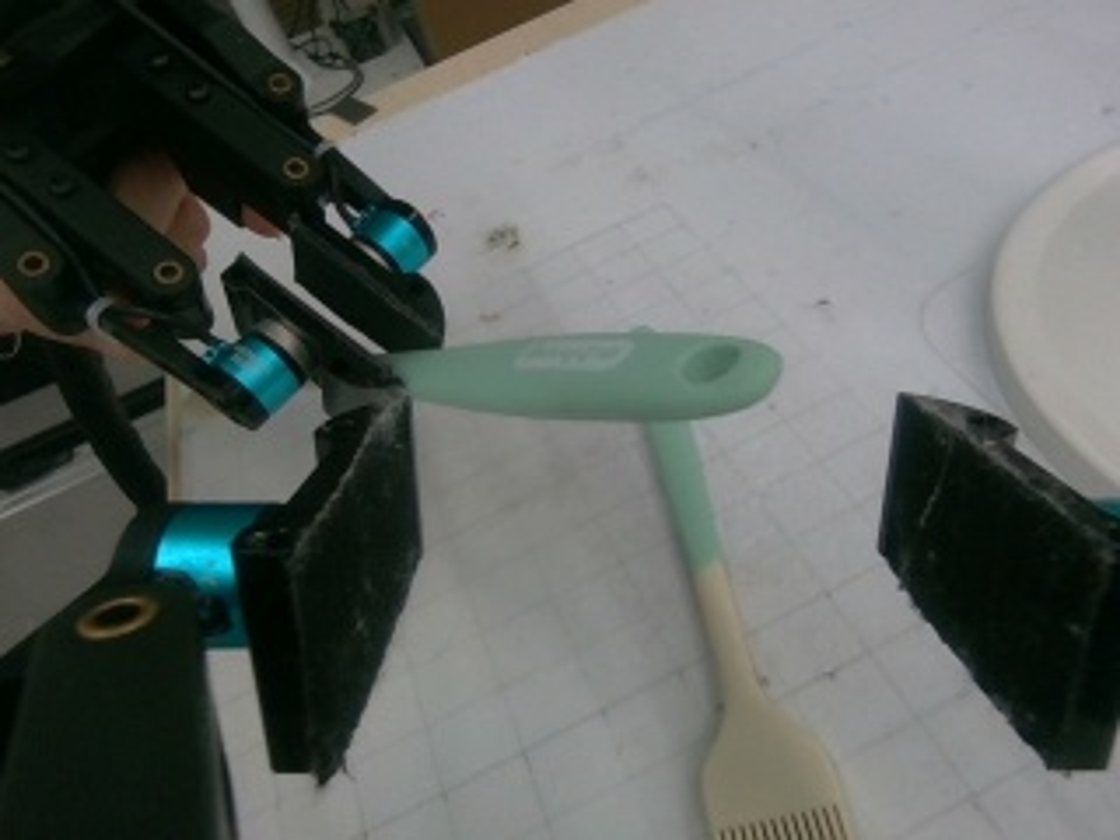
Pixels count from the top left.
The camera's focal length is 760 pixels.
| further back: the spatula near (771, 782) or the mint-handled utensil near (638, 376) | The spatula |
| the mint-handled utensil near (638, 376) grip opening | 1.3 cm |
